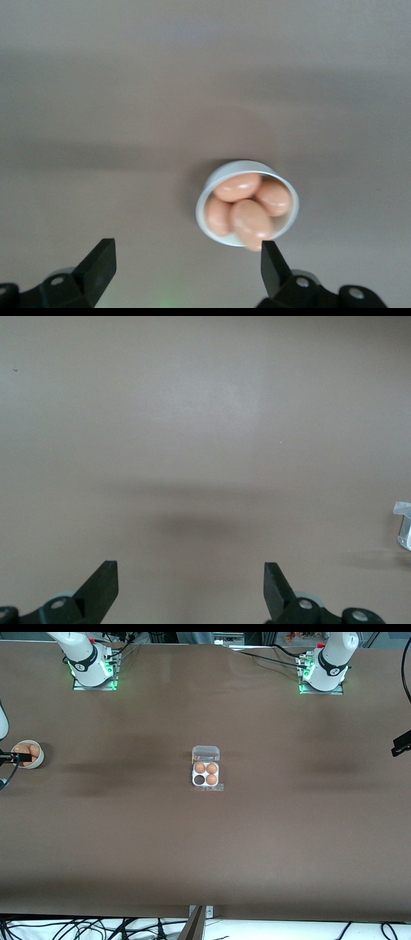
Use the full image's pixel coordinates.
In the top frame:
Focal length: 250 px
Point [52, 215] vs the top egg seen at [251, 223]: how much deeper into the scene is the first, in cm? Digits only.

7.6

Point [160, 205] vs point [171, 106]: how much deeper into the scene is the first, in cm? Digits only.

6.7

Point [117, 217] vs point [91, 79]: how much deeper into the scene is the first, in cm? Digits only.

9.2

